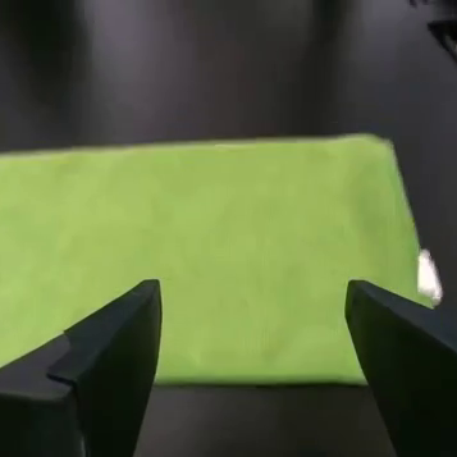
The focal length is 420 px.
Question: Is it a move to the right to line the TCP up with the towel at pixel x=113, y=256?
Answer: No.

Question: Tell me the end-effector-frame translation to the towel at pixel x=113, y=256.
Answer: Left: 73 mm, then down: 41 mm, then forward: 130 mm.

